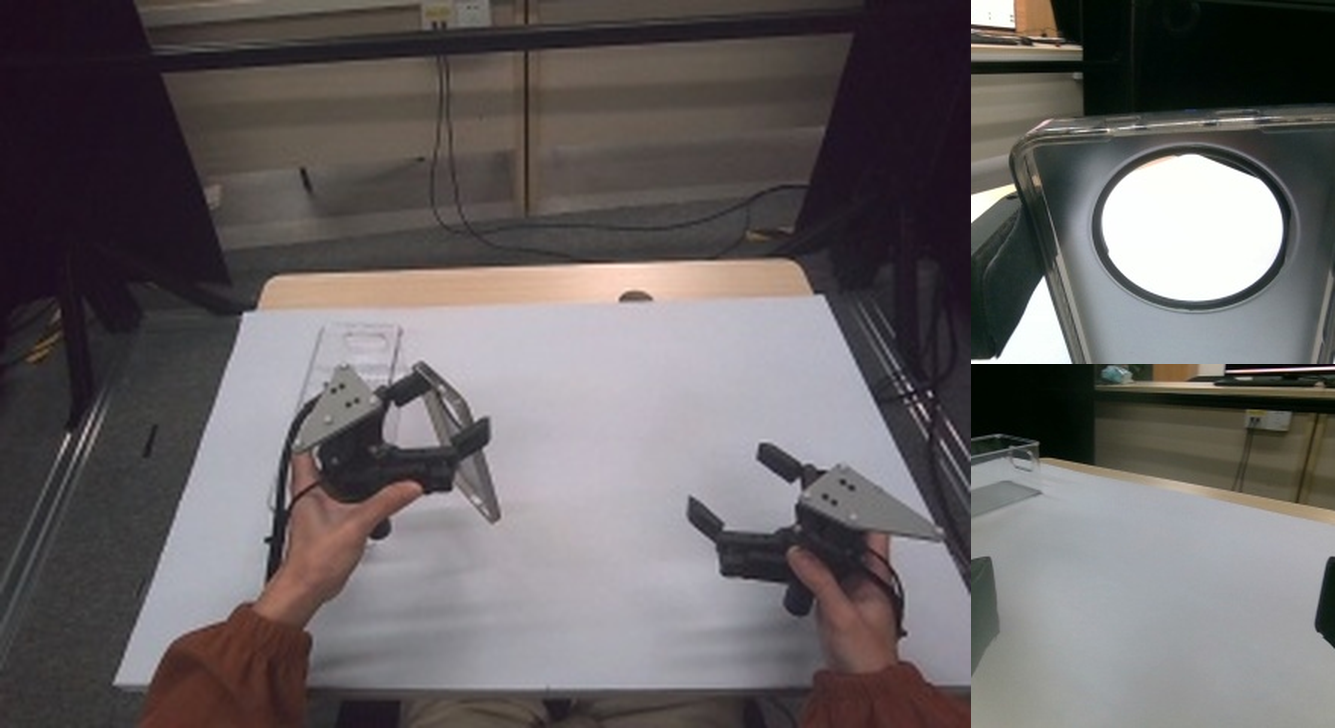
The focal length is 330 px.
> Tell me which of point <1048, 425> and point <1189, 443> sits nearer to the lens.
point <1048, 425>
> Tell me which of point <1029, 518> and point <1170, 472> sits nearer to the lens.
point <1029, 518>
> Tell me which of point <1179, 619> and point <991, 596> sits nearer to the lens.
point <991, 596>
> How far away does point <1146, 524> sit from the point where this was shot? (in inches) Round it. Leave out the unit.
15
